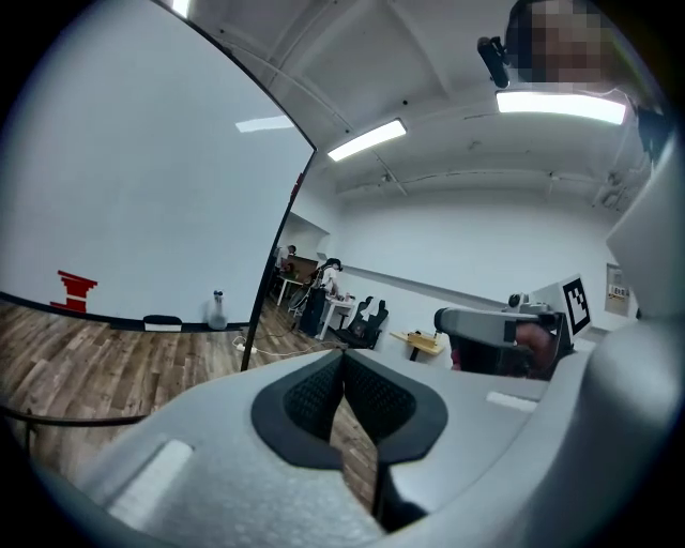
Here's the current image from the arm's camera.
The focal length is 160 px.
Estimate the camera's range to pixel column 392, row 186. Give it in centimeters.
Somewhere near 290.4 cm.

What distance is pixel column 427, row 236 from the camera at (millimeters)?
It's about 2477 mm away.

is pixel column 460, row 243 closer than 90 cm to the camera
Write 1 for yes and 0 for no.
0

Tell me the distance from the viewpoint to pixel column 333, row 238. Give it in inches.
About 160.0 in.

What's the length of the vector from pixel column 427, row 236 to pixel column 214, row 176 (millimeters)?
Roughly 2801 mm.

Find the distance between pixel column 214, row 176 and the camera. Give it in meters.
I'd say 0.388 m.

